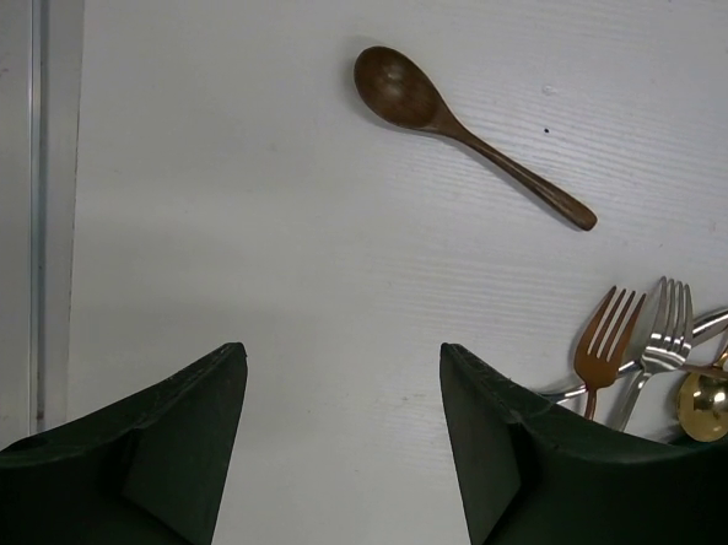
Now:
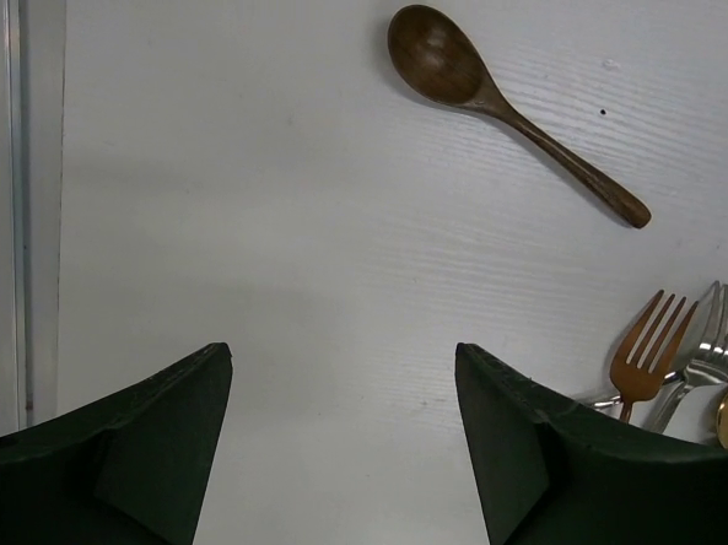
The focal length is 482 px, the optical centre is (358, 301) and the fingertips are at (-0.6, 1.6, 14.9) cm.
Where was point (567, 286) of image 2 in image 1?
[528, 285]
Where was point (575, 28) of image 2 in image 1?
[516, 61]
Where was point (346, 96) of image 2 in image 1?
[321, 124]
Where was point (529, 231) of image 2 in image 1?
[490, 236]
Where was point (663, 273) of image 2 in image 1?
[613, 270]
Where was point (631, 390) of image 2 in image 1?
[594, 379]
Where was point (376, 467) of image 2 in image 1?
[363, 462]
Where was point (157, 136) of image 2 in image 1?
[157, 164]
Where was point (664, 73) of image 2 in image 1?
[597, 96]
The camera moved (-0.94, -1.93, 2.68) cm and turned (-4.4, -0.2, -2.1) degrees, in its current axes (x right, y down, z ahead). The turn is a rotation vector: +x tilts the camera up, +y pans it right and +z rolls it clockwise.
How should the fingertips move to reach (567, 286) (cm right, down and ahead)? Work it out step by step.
Match in image 1: (528, 285)
Lens distortion: small
With the camera's turn undone = (528, 285) rotated by (4.4, 0.2, 2.1) degrees = (532, 254)
Shift in x = 532 - 567 = -35 px
Pixels from centre = 532 - 358 = 174 px
Depth = (focal length * move right - pixels from centre * move ahead) / shift = (482 * (-0.94) - 174 * 2.68) / (-35) = (-453.08 - 466.32) / (-35) = -919.4 / (-35) = 26.3 cm
Right of the camera = (x - centre x) * depth / focal length = (567 - 358) * 26.3 / 482 = 11.4 cm
Down from the camera = (y - centre y) * depth / focal length = (286 - 301) * 26.3 / 482 = -0.8 cm
From the fingertips = (right, down, depth) - fingertips = (11.4, -0.8, 26.3) - (-0.6, 1.6, 14.9) = (12.0, -2.4, 11.4) cm
If I closed now, would that point be between the fingertips? no
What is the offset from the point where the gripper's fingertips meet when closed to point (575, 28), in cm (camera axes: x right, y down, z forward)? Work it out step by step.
Match in image 1: (516, 61)
Lens distortion: small
With the camera's turn undone = (516, 61) rotated by (4.4, 0.2, 2.1) degrees = (534, 19)
Shift in x = 534 - 575 = -41 px
Pixels from centre = 534 - 358 = 176 px
Depth = (focal length * move right - pixels from centre * move ahead) / shift = (482 * (-0.94) - 176 * 2.68) / (-41) = (-453.08 - 471.68) / (-41) = -924.76 / (-41) = 22.6 cm
Right of the camera: about 10.3 cm
Down from the camera: about -13.0 cm
From the fingertips = (right, down, depth) - fingertips = (10.3, -13.0, 22.6) - (-0.6, 1.6, 14.9) = (10.9, -14.6, 7.7) cm
If I closed now, would that point be between the fingertips? no
